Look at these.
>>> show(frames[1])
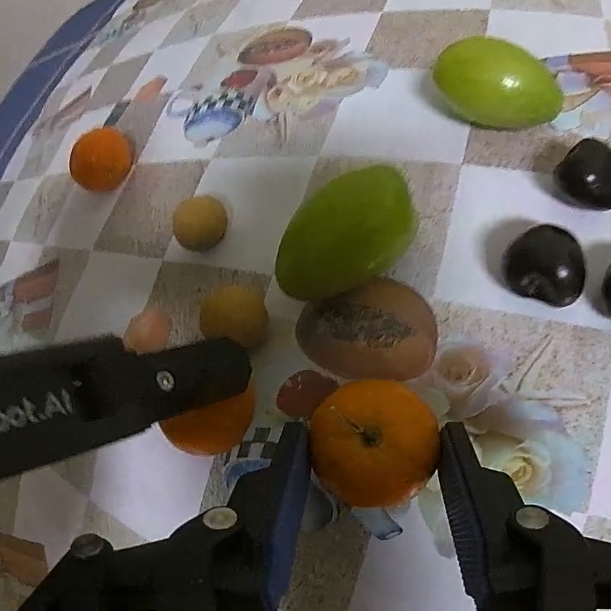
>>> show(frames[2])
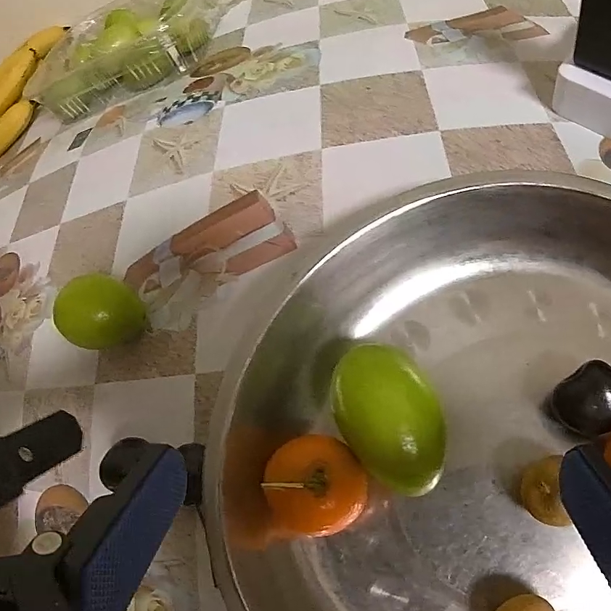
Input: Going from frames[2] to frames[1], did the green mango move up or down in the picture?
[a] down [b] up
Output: [b]
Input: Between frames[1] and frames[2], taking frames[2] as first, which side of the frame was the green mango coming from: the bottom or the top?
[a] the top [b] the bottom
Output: [b]
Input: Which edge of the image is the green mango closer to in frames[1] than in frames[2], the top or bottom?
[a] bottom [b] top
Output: [b]
